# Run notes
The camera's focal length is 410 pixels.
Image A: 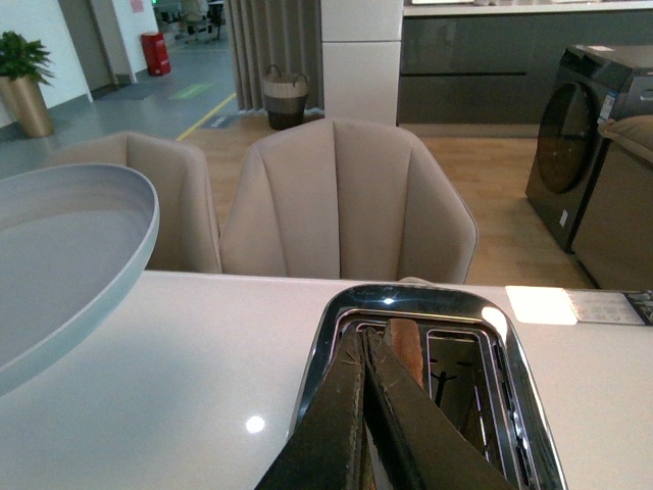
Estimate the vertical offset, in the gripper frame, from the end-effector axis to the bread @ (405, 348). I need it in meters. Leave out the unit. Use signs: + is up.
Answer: -0.10
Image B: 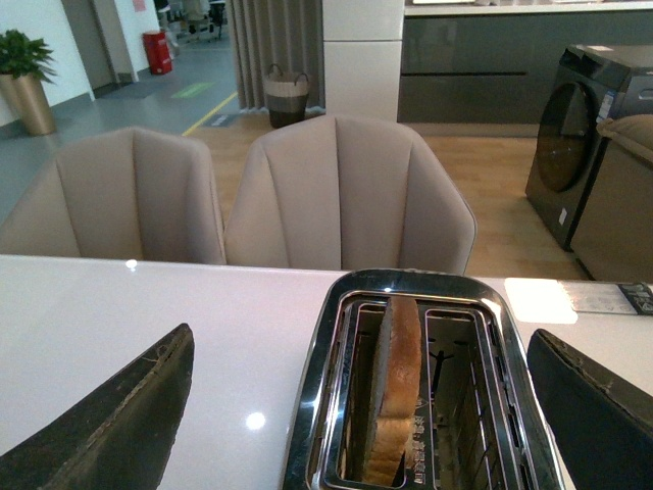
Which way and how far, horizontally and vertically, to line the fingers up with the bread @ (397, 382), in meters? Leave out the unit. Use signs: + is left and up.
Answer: (-0.03, -0.10)
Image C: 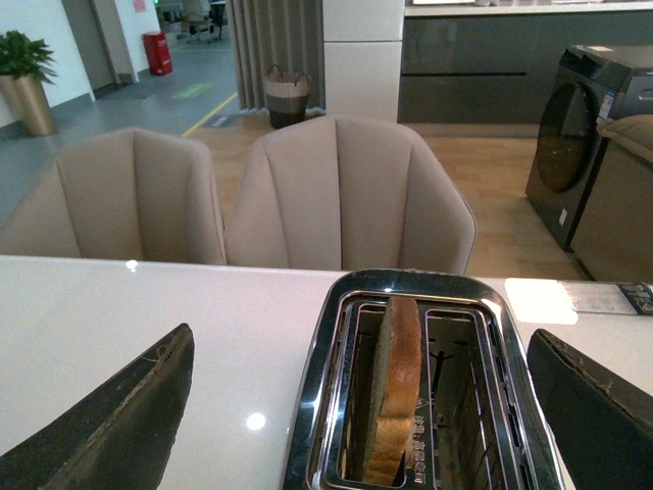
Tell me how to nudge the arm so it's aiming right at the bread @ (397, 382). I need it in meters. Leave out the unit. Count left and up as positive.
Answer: (-0.03, -0.10)
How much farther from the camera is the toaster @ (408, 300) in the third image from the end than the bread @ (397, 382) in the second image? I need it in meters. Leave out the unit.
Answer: 0.11
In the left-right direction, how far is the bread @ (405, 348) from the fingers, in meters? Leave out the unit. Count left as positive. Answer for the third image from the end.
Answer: -0.04
